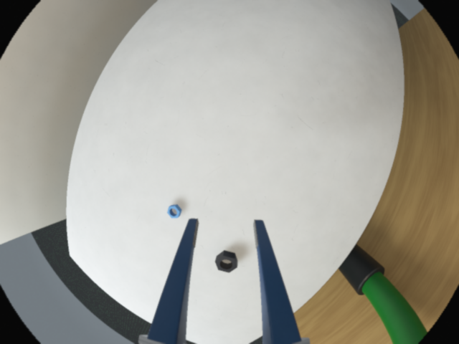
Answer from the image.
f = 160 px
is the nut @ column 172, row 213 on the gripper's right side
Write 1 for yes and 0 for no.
0
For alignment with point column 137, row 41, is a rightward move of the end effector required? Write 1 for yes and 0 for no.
0
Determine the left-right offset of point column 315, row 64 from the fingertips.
right by 14.6 cm
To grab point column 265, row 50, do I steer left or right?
right
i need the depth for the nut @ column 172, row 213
approximately 23.4 cm
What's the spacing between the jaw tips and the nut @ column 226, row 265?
approximately 15.4 cm
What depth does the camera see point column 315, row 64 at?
approximately 19.6 cm
